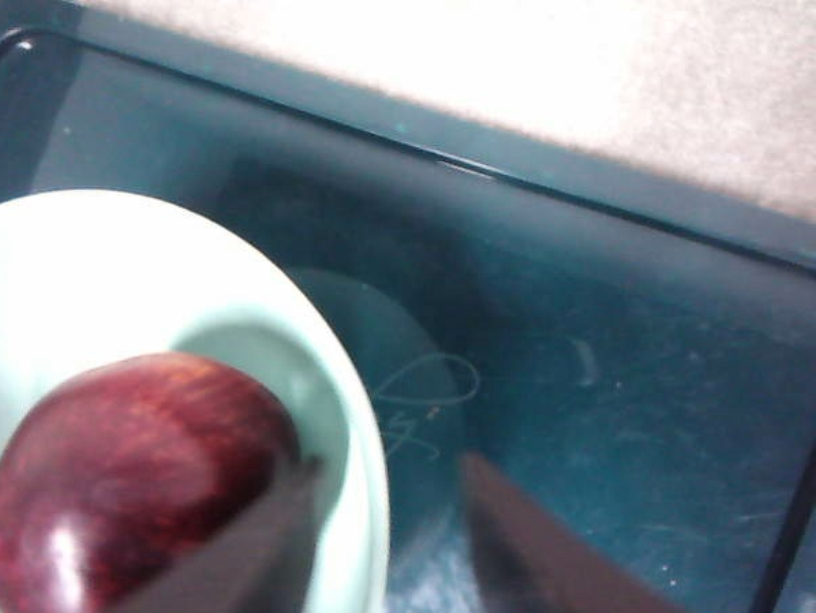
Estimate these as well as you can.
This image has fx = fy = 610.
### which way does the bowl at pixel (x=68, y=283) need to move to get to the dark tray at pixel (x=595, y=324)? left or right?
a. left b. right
b

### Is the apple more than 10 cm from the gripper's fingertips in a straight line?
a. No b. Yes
a

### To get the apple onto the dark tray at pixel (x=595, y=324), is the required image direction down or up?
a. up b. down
a

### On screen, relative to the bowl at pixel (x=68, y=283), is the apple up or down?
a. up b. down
b

